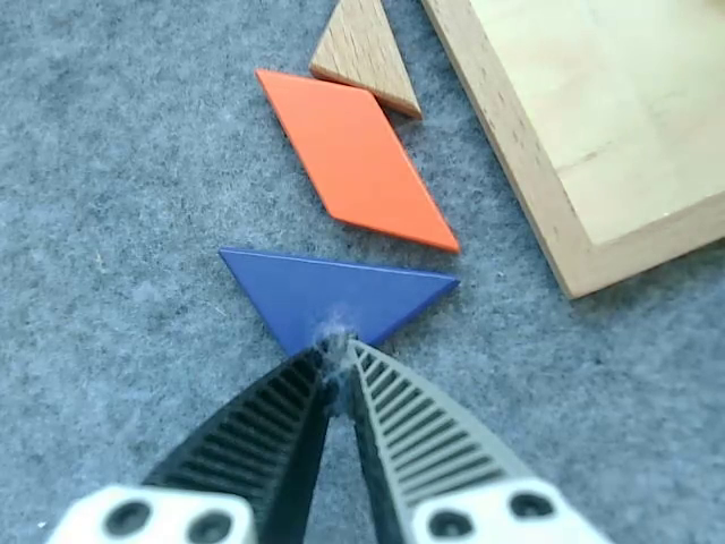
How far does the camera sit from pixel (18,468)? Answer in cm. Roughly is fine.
I'd estimate 16 cm.
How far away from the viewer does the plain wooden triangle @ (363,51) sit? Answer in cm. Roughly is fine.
I'd say 14 cm.
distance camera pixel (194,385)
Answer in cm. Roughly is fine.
Pixel (194,385) sits about 15 cm away.
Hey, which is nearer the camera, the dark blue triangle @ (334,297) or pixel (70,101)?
That would be the dark blue triangle @ (334,297).
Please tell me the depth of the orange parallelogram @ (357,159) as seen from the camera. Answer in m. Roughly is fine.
I'd say 0.14 m.
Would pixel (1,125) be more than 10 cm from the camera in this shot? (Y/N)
Y
